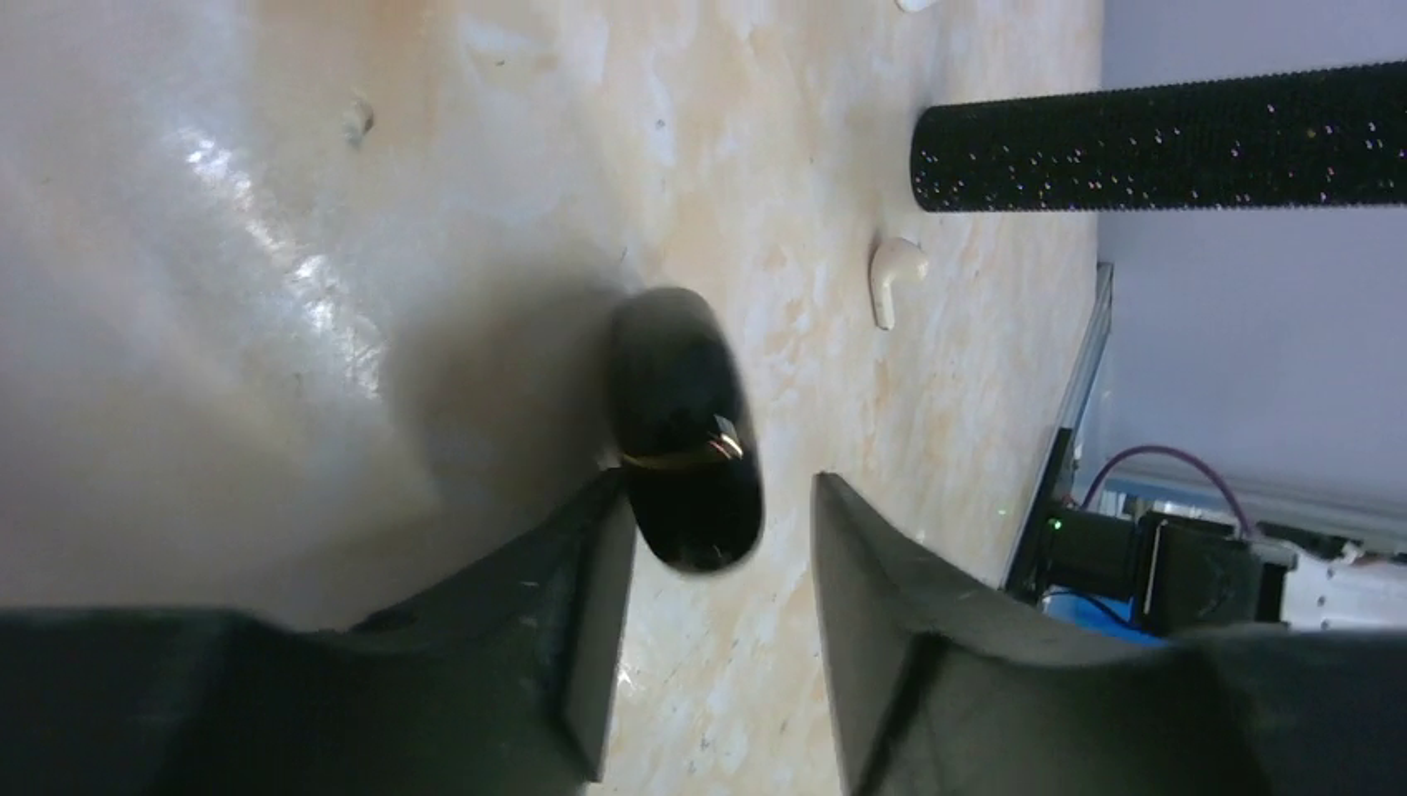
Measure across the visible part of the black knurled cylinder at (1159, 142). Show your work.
Real span ≈ 3.7 cm
Edges: (1158, 86), (1161, 207)
Span in pixels = √((1161 − 1158)² + (207 − 86)²) = 121 px
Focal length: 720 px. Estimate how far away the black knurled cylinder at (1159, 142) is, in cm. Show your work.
Distance = focal length × real span / span in pixels = 720 × 3.7 / 121 = 22.0 cm
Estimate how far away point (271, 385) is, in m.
0.09
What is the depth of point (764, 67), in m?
0.18
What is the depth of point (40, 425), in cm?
7.6
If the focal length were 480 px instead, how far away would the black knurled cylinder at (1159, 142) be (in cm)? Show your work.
Distance = focal length × real span / span in pixels = 480 × 3.7 / 121 = 14.7 cm
